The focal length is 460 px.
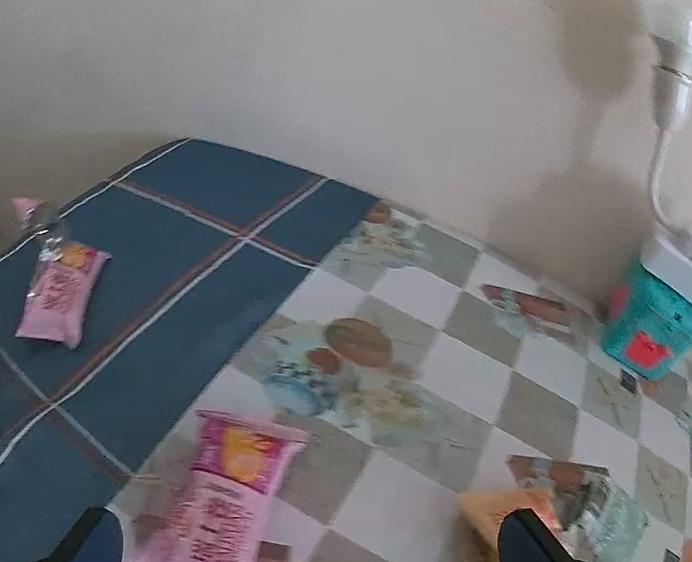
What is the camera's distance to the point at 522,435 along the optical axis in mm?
296

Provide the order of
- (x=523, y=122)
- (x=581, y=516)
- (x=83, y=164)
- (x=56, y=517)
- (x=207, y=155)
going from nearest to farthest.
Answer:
(x=56, y=517) < (x=581, y=516) < (x=523, y=122) < (x=207, y=155) < (x=83, y=164)

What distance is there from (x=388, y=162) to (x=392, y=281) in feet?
0.487

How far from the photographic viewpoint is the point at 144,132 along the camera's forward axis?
593 millimetres

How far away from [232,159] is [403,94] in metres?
0.219

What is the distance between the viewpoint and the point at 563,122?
361 millimetres

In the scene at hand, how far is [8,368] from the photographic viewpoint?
0.269 meters

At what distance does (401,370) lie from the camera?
322 mm

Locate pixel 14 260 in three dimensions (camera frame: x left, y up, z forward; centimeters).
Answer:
(31.7, 3.8, 35.7)

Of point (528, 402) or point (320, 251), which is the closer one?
point (528, 402)

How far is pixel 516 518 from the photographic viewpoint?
0.304ft

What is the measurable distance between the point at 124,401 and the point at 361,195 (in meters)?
0.326

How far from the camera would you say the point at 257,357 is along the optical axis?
0.311 meters

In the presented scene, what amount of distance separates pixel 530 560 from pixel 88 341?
1.055 ft

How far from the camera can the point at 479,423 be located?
29.9cm

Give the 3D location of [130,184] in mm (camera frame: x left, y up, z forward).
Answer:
(237, 120, 467)

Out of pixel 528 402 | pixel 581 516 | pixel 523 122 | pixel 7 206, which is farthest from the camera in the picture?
pixel 7 206

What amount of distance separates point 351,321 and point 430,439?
111 mm

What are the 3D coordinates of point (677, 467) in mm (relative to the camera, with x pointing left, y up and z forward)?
(-297, -139, 294)

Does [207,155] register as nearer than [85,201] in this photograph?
No

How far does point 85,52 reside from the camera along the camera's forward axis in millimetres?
552

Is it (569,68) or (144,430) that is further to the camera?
(569,68)

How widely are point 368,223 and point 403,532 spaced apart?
11.59 inches
